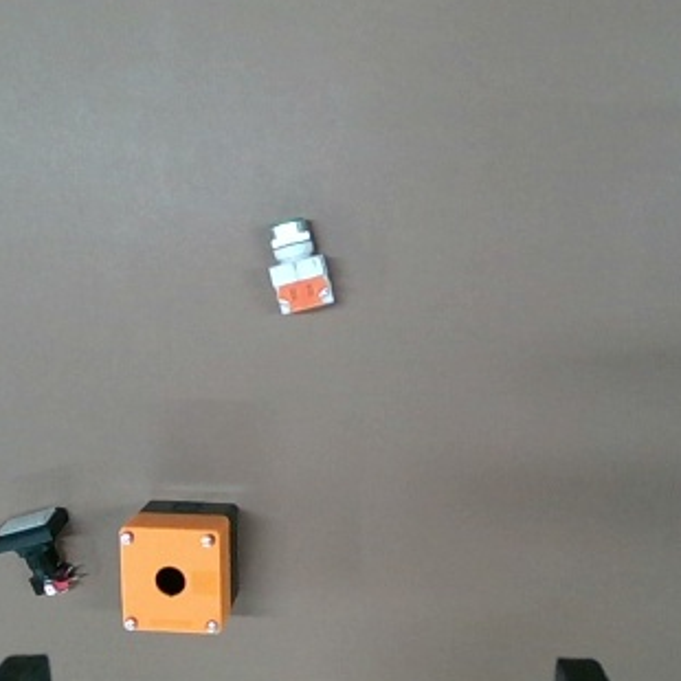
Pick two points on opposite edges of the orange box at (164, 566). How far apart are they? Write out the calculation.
Actual span ≈ 8.0 cm
Endpoints: (121, 565), (235, 568)
Span in the image = sqrt((235 - 121)^2 + (568 - 565)^2) = 114 px
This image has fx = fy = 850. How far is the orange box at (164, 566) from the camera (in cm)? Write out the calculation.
Distance = focal length * actual span / span in the image = 850 * 8.0 / 114 = 59.6 cm
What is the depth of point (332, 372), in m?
0.626
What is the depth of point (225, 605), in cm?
60.6
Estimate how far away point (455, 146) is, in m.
0.592
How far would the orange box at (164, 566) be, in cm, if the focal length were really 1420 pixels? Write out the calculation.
Distance = focal length * actual span / span in the image = 1420 * 8.0 / 114 = 99.6 cm
